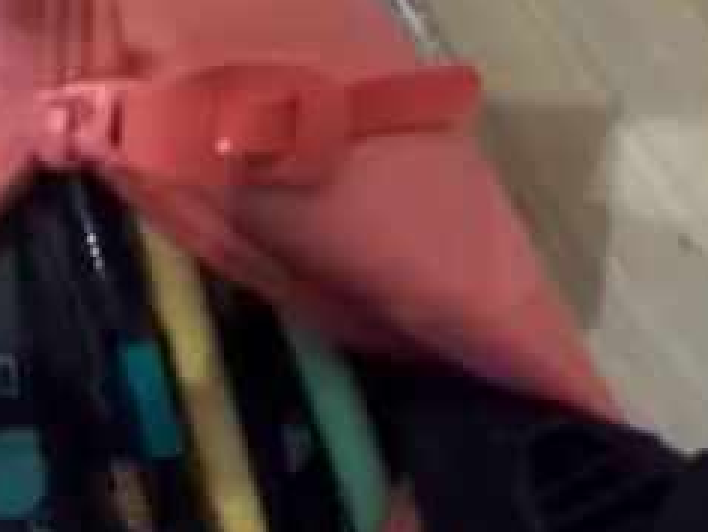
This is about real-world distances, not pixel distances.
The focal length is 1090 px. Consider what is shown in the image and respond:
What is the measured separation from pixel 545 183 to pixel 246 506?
0.09 metres

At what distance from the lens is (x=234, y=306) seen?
216mm

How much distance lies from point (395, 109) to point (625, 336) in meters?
0.08

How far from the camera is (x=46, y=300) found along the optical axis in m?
0.21

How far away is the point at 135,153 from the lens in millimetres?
171

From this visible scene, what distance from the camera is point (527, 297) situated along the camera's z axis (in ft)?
0.64

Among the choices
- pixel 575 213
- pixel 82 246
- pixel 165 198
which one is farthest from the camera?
pixel 575 213

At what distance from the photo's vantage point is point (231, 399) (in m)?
0.21

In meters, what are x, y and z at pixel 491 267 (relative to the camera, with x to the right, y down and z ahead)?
(0.022, 0.000, 0.193)

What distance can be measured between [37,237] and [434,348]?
7.9cm

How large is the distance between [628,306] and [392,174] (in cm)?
7.2

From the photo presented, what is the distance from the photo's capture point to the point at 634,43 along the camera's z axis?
0.23 meters

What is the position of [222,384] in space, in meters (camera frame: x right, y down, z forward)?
(-0.026, 0.023, 0.213)

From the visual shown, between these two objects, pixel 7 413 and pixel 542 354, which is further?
pixel 7 413

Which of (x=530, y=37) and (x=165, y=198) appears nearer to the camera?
(x=165, y=198)

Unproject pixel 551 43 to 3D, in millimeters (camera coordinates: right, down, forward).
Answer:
(37, -43, 225)

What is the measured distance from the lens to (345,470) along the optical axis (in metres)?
0.21

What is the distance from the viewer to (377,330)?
0.19 meters

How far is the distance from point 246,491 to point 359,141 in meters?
0.07

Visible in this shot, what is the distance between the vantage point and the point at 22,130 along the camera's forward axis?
174 millimetres

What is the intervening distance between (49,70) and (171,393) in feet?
0.23

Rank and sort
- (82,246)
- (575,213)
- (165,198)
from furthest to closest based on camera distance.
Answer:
(575,213)
(82,246)
(165,198)
